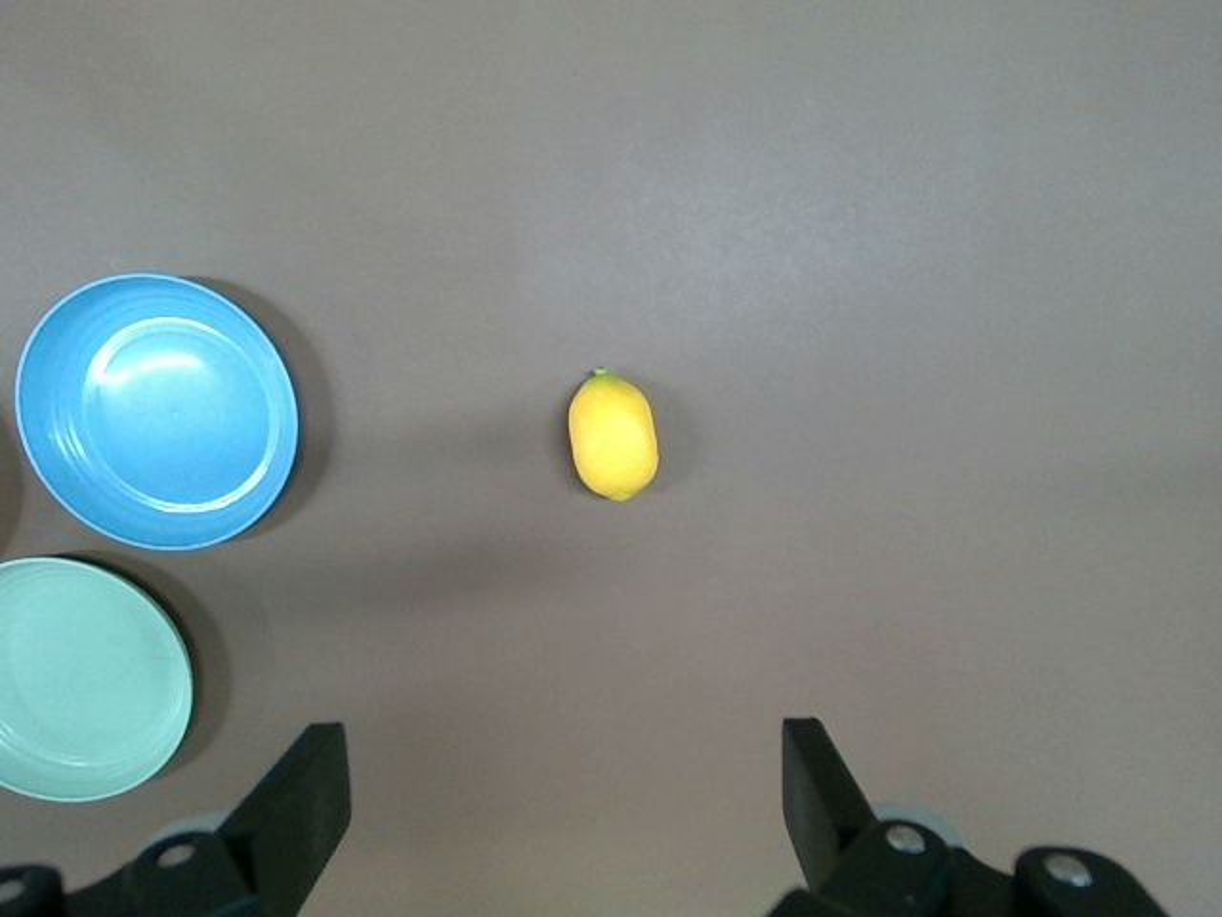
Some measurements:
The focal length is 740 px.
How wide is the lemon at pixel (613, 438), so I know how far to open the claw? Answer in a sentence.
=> That'd be about 56mm.
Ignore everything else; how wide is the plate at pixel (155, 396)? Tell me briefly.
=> About 201mm.
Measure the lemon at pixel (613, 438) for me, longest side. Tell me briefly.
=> close to 92mm
